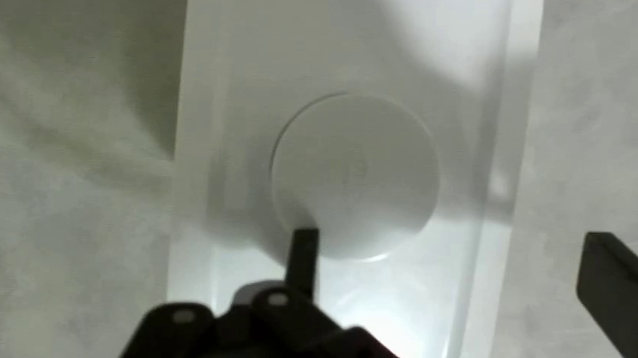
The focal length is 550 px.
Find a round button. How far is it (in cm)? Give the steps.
Position in the image: (355, 158)
Opposite edges: (271, 177), (438, 177)
Span in pixels = 438 − 271 = 167 px
Real span ≈ 5.4 cm
Depth = focal length × real span ÷ span in pixels = 550 × 5.4 ÷ 167 = 17.8 cm
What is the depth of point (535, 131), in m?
0.348
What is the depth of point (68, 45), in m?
0.302
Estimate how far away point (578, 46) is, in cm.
34.3
